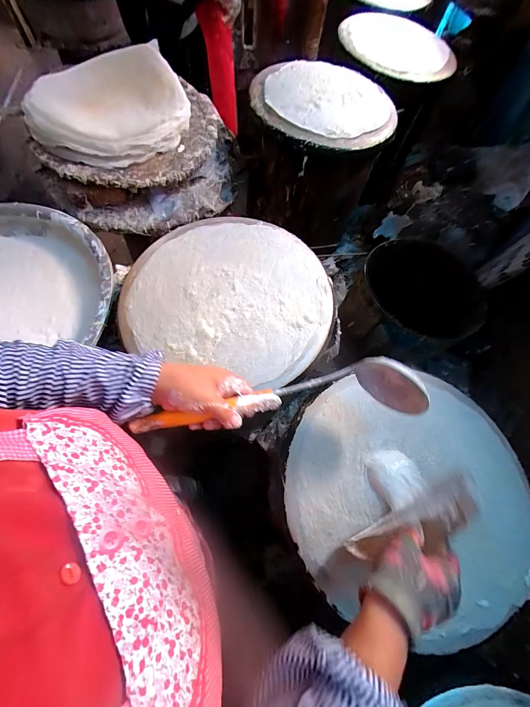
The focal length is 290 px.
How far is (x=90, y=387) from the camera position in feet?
0.999

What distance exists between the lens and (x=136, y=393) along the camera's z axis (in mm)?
314

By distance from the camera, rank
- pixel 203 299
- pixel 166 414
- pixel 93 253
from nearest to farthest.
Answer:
pixel 166 414 → pixel 203 299 → pixel 93 253

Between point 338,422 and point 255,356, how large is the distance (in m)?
0.169

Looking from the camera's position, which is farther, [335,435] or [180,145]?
[180,145]

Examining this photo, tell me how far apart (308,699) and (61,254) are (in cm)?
87.9

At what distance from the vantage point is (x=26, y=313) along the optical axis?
664mm

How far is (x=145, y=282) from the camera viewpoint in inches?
20.71

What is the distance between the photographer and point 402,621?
261mm

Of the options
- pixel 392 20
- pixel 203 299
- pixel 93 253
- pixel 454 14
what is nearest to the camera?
pixel 203 299

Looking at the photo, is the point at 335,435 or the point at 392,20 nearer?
the point at 335,435

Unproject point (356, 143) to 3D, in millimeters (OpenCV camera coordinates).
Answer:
(217, -497, 682)

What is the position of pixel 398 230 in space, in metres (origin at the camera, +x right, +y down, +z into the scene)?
(0.451, -0.417, 0.975)

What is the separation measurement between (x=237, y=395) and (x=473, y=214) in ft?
3.203

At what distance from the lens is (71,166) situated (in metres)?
0.644

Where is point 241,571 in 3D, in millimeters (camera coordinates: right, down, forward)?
(-95, 891, 1177)

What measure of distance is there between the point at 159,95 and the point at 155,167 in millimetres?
210

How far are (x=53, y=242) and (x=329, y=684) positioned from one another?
91.5 cm

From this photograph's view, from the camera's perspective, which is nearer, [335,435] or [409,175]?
[335,435]

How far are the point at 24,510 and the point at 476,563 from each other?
0.518m

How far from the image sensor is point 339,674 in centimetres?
23.1

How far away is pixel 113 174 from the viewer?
0.651m

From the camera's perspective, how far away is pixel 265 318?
494 mm
